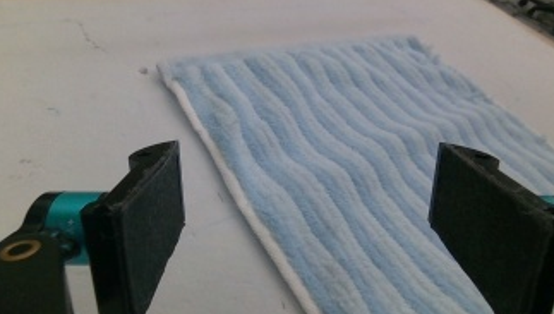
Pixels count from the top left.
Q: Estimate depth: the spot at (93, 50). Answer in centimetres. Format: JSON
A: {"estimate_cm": 23}
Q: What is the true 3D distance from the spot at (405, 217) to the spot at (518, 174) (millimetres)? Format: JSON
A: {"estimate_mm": 117}
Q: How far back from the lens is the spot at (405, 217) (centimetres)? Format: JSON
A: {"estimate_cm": 20}
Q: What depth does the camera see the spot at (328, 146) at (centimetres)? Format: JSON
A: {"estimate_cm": 23}
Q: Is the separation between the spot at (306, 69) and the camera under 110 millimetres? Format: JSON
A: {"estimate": false}
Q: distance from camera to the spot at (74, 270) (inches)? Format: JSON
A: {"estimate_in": 5}
